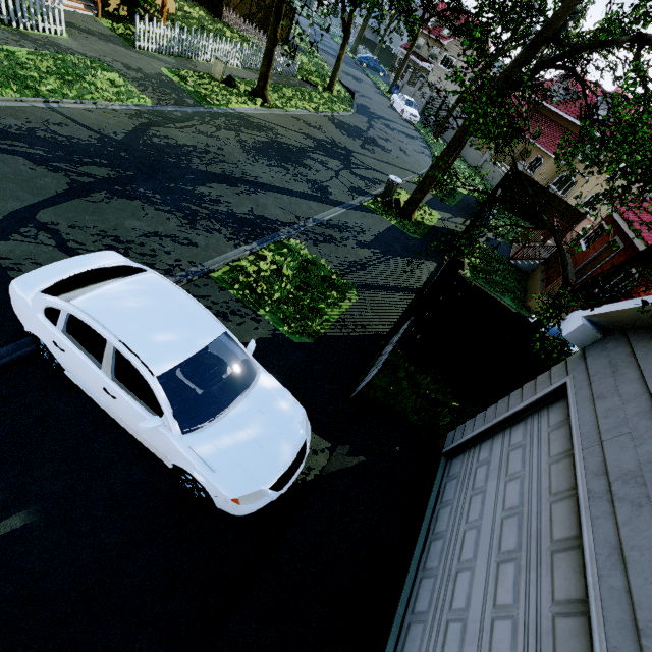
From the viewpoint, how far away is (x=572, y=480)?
10.6 ft

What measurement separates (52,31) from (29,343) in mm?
13299

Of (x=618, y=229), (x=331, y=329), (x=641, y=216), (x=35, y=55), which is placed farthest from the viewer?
(x=618, y=229)

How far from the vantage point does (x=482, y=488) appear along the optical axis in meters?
4.34

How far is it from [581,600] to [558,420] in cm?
204

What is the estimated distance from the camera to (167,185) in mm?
8664

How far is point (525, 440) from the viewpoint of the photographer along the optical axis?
14.0ft

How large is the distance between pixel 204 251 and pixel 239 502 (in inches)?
225

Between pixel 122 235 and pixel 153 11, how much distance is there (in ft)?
56.6

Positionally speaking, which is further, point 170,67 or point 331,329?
point 170,67

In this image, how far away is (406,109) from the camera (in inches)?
1189

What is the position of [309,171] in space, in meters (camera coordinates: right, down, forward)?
(-0.68, -6.28, 13.26)

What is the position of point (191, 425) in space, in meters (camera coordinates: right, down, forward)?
(-1.63, 1.20, 3.94)

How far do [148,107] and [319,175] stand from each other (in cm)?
636

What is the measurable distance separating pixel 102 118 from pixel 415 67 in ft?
168

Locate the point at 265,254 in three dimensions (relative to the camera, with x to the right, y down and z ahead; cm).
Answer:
(-159, -188, 855)

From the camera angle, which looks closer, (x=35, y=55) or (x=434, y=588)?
(x=434, y=588)

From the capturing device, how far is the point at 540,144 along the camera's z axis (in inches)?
1257

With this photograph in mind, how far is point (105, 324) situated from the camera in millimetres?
3881

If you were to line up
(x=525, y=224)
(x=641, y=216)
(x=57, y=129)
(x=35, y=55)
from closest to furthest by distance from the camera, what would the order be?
(x=57, y=129)
(x=35, y=55)
(x=641, y=216)
(x=525, y=224)

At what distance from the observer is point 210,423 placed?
4.04 m

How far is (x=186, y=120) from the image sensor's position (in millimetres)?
11641

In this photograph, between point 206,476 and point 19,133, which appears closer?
point 206,476
